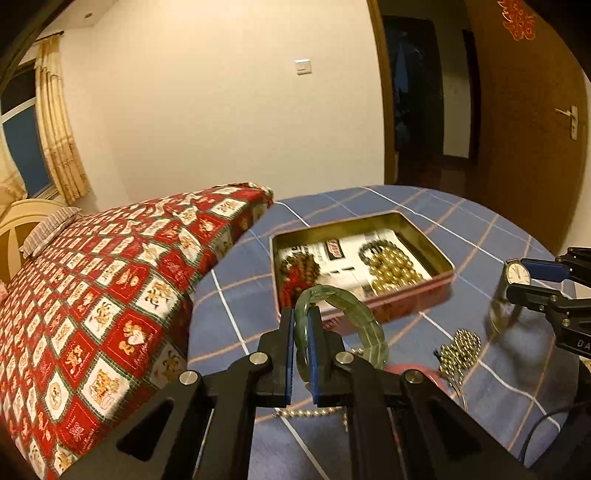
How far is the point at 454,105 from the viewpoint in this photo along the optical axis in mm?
1922

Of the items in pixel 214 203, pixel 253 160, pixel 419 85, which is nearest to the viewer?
pixel 214 203

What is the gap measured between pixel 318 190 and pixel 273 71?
871mm

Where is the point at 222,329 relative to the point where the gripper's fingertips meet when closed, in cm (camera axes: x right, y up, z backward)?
(-8.7, -5.1, -11.0)

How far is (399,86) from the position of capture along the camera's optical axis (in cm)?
205.4

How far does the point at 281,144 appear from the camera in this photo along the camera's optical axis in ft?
4.436

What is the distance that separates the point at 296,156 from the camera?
1388 millimetres

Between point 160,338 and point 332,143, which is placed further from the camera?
point 332,143

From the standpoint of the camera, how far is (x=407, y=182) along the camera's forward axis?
2063 mm

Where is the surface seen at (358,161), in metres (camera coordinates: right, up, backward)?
(0.384, 0.590, -1.326)

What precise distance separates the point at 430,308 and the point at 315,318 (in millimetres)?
194

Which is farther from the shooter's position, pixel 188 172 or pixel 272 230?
pixel 188 172

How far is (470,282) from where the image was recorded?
241mm

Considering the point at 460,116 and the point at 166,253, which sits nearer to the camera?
the point at 166,253

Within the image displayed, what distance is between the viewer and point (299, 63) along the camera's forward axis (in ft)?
3.248

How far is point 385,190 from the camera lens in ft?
1.548

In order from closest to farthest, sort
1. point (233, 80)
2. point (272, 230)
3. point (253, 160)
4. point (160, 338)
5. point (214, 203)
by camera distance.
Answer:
point (160, 338) → point (272, 230) → point (214, 203) → point (233, 80) → point (253, 160)

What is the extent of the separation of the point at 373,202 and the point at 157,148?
1886mm

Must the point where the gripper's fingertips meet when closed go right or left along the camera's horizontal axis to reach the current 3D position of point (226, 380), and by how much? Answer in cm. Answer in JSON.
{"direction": "left", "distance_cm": 2.3}

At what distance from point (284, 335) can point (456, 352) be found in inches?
7.68

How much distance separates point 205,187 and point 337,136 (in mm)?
1089

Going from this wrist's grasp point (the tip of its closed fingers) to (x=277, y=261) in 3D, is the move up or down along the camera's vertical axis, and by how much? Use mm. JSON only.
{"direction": "up", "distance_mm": 25}

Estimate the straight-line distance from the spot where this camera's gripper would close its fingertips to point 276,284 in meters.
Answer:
0.113

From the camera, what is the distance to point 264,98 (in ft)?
3.831

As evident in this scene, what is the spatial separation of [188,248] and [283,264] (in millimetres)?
217

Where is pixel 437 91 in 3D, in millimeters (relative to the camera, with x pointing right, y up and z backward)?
(1774, 2073, -1902)

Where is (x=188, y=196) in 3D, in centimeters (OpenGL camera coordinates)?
(-34.9, 18.3, -64.5)
